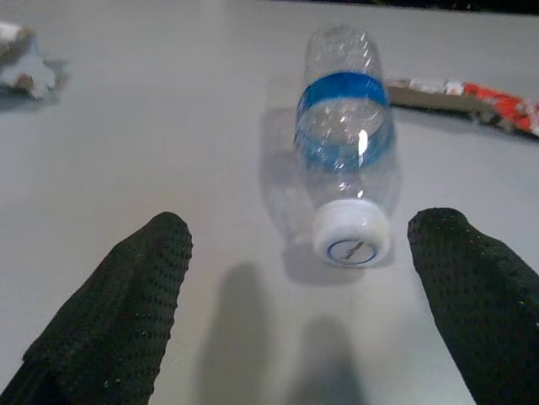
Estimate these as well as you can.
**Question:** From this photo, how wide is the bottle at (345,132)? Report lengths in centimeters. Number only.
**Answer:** 4.8

